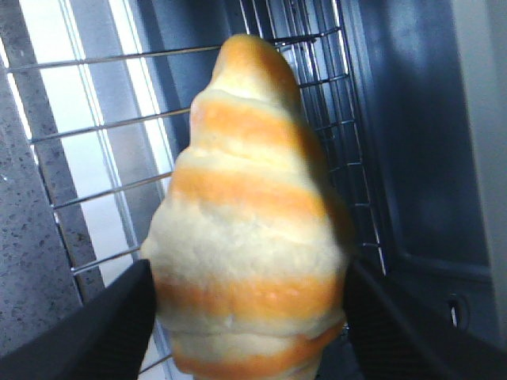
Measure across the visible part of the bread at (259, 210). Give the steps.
Real size ≈ 5.9 cm
Edges: (164, 199), (351, 222)
Apparent size = sqrt((351 - 164)^2 + (222 - 199)^2) = 188 px
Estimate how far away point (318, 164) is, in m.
0.123
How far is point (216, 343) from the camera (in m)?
0.108
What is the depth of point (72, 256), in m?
0.205
